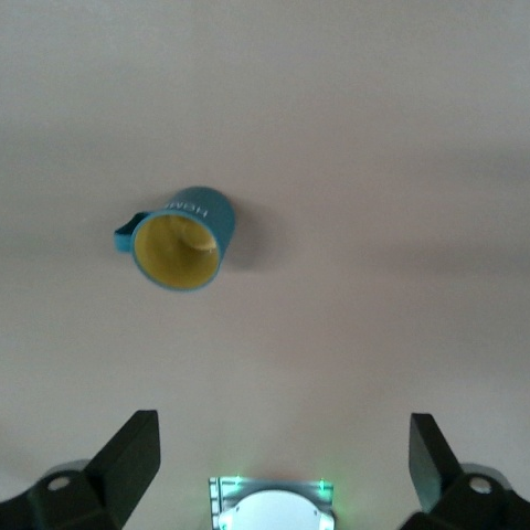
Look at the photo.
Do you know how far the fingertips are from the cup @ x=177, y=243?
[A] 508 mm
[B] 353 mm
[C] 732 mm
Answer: B
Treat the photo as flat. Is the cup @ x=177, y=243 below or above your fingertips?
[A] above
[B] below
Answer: A
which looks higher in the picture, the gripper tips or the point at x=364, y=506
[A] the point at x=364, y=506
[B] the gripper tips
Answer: B
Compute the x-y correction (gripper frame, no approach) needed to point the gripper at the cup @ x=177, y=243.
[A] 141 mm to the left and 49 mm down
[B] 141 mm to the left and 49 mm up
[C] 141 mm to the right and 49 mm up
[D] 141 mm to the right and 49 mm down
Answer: B
